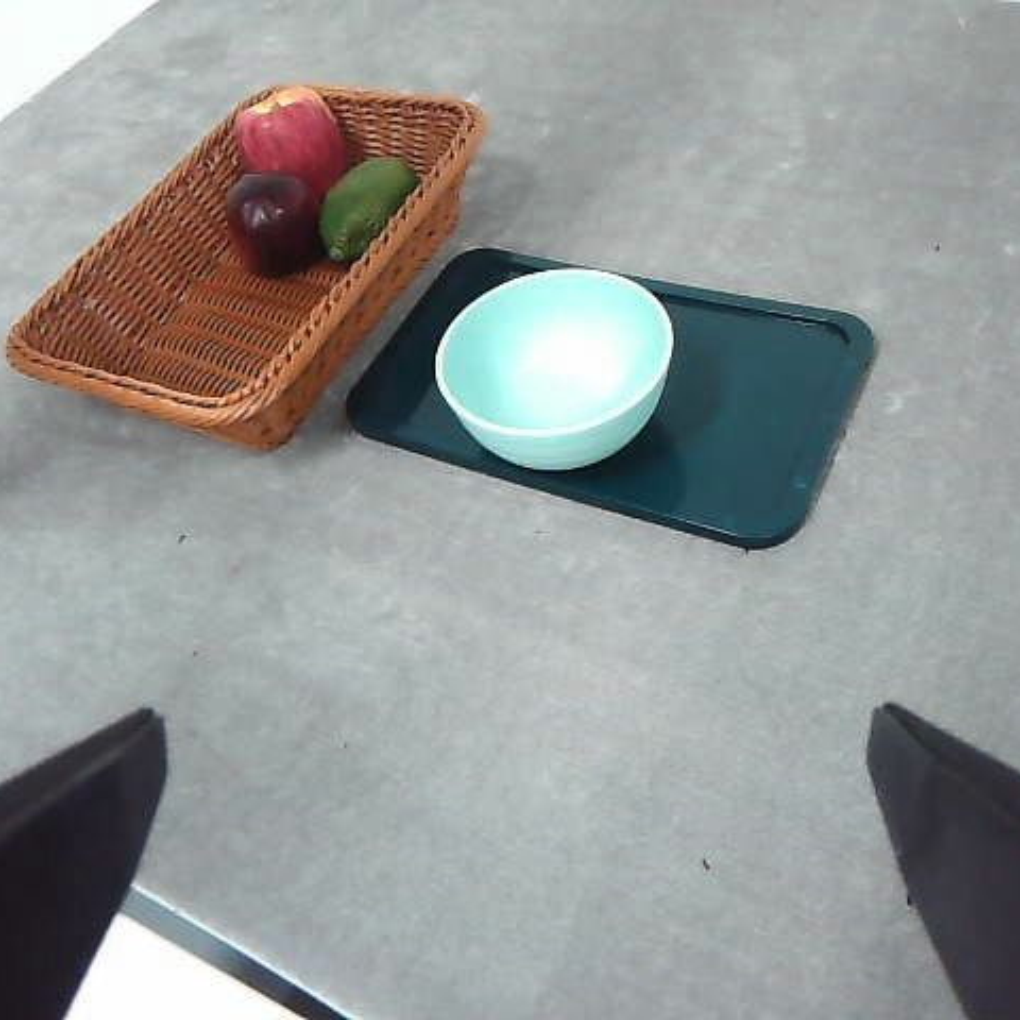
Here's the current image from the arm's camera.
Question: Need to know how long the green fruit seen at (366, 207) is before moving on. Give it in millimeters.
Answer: Approximately 75 mm.

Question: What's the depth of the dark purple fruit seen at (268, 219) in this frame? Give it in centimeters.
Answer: Approximately 59.2 cm.

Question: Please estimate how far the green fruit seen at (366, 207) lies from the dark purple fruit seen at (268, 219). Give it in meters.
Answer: Approximately 0.062 m.

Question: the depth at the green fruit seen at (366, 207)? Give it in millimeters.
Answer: Approximately 585 mm.

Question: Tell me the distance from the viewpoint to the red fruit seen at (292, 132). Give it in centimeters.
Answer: Approximately 62.1 cm.

